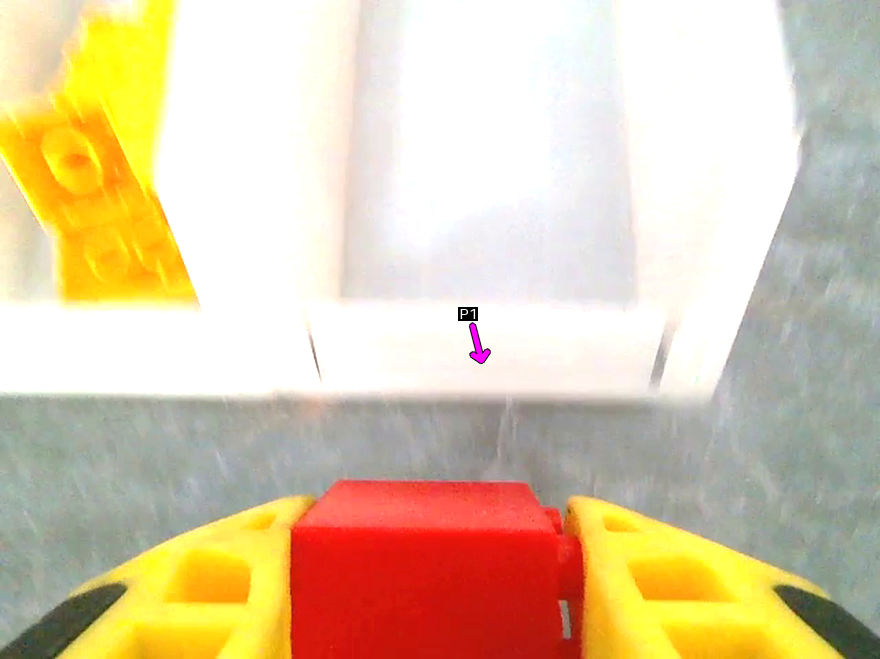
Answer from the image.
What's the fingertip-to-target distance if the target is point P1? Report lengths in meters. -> 0.054 m.
